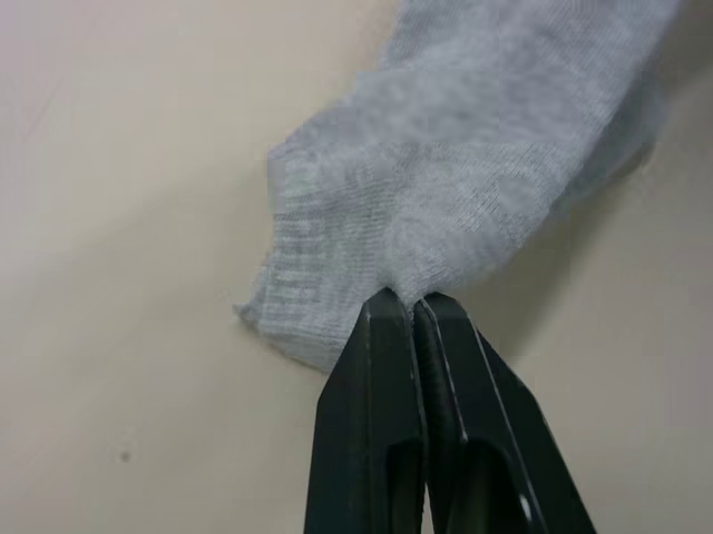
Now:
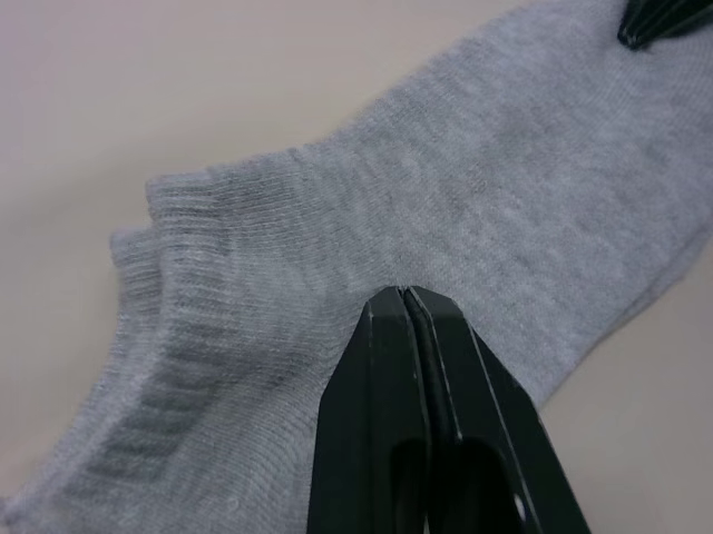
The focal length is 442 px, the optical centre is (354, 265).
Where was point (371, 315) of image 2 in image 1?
on the gripper
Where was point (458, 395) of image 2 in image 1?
on the gripper
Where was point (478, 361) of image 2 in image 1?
on the gripper
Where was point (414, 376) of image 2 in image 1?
on the gripper
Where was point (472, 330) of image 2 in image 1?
on the gripper
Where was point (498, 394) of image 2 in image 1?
on the gripper
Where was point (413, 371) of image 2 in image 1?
on the gripper
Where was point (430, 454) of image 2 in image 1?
on the gripper
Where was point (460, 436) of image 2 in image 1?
on the gripper
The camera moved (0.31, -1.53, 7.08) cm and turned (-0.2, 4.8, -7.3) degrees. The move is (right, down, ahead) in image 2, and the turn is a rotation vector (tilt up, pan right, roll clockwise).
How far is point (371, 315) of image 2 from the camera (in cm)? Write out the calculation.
In image 1: it moves with the camera, so can't triangulate
Estimated depth ≈ 7.4 cm
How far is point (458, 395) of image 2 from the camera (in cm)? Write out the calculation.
In image 1: it moves with the camera, so can't triangulate
Estimated depth ≈ 6.1 cm
